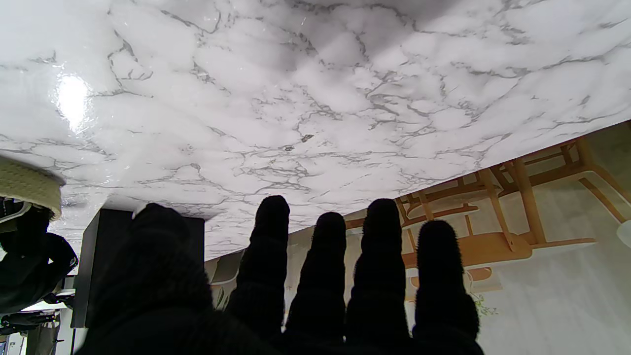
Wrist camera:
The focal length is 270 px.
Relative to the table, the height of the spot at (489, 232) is 7 centimetres.
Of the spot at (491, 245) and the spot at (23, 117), the spot at (23, 117) is lower.
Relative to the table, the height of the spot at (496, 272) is 15 centimetres.
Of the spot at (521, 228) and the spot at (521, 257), the spot at (521, 257) is higher.
